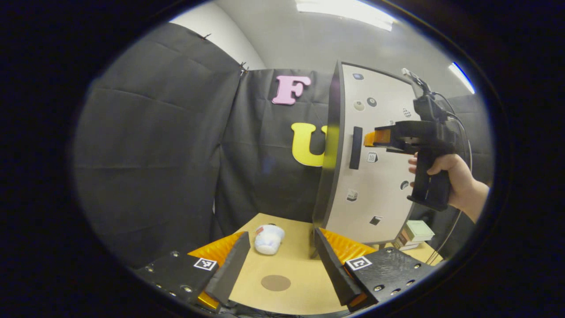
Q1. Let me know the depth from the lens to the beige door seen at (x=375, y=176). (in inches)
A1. 18.5in

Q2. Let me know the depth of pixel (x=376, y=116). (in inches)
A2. 17.8in

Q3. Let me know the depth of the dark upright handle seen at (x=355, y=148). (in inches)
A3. 17.4in

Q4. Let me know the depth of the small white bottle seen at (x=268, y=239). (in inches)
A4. 24.4in

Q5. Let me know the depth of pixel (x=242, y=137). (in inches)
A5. 46.0in

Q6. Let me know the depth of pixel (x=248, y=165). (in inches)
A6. 46.2in

